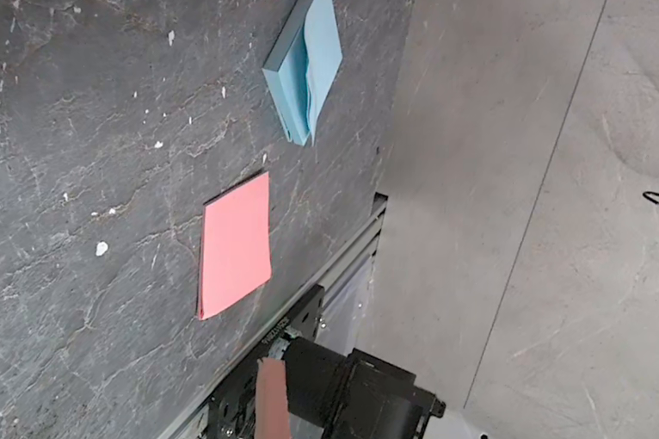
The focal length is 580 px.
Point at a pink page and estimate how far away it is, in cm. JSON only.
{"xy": [235, 219], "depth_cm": 37.2}
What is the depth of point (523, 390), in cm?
76.7
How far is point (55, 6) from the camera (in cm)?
20.2
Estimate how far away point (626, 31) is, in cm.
57.5
